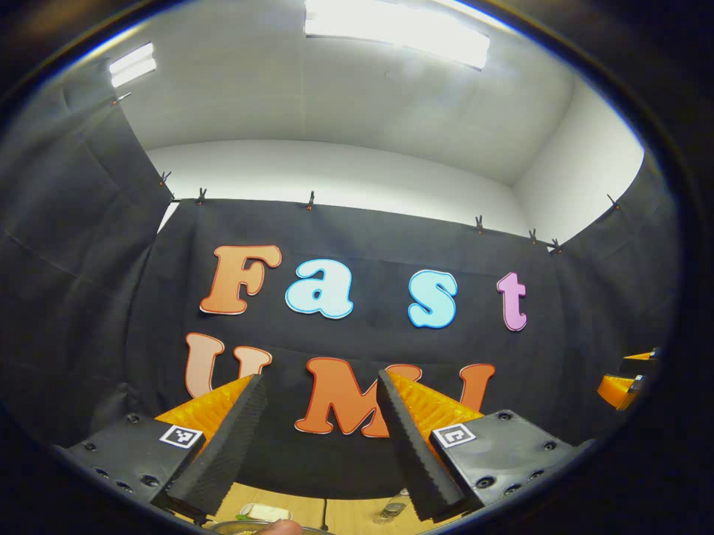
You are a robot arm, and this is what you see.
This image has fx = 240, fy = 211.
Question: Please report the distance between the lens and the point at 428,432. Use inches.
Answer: Somewhere near 2.9 in.

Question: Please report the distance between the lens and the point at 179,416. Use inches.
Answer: Somewhere near 2.4 in.

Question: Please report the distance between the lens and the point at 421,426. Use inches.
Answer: Somewhere near 3.1 in.

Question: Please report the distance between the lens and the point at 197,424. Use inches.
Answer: Somewhere near 2.4 in.

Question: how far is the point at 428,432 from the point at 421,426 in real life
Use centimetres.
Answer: 0.6 cm

